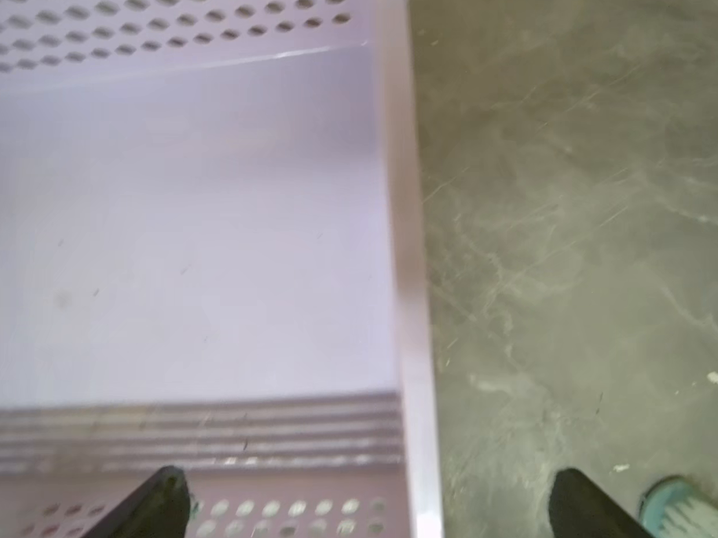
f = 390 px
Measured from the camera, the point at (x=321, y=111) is 22.4 centimetres away.
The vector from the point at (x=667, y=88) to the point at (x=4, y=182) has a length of 39.5 centimetres.
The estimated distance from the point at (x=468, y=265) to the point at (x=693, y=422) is 14.5 centimetres.
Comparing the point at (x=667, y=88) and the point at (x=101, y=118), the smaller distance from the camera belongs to the point at (x=667, y=88).
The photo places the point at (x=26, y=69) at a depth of 22.2 centimetres.
